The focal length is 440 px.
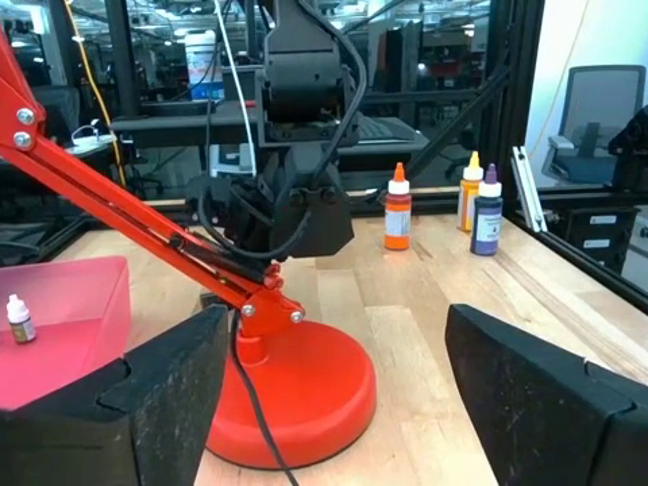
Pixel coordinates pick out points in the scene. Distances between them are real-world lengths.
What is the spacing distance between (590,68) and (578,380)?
3.56 m

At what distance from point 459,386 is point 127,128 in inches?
50.61

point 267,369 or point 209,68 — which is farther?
point 209,68

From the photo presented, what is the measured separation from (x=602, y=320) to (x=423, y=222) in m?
0.34

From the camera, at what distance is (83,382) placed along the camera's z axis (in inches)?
2.49

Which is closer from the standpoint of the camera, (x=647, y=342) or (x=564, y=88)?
(x=647, y=342)

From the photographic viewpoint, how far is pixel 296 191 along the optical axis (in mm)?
301

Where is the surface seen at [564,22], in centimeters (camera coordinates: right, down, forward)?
(158.5, -145.6, 294.8)

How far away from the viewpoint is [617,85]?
2894mm

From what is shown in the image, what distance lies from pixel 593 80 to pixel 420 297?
316.9cm

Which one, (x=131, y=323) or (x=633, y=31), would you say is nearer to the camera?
(x=131, y=323)

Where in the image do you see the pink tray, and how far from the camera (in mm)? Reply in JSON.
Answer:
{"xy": [69, 304], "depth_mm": 451}

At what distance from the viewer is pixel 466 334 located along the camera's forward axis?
97 millimetres

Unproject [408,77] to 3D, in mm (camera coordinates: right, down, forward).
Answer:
(640, -1264, 3377)

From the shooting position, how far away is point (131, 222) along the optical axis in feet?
0.95

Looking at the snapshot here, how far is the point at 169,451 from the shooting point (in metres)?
0.07

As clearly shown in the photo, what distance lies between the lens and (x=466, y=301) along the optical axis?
0.49 m

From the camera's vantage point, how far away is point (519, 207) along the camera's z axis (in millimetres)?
764
